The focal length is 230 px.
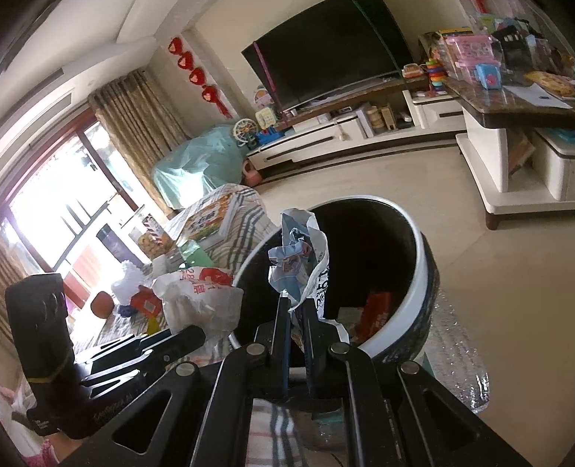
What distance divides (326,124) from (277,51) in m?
0.73

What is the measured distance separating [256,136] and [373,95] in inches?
45.80

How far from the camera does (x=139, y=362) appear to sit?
0.11 meters

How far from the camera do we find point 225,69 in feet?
5.97

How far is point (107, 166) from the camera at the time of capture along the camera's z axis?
1998 millimetres

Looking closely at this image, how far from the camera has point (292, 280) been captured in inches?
5.22

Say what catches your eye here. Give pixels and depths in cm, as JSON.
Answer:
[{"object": "round white-rimmed black bin", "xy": [418, 272], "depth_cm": 13.3}, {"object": "white bag", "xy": [200, 298], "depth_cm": 14.6}]

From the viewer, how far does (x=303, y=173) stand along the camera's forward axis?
187.2 centimetres

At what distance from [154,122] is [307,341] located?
307.4 cm

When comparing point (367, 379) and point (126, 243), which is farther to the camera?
point (126, 243)

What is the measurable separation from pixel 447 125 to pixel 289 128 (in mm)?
1232

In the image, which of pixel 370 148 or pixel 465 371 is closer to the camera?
pixel 465 371

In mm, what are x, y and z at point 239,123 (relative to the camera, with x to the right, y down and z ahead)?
(-461, -1053, 1975)

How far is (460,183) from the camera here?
0.84m

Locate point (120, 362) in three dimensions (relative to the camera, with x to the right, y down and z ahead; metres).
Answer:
(-0.143, 0.105, 0.130)

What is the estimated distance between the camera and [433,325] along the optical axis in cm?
35.3

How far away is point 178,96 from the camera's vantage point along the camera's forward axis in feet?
7.46

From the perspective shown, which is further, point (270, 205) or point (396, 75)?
point (270, 205)
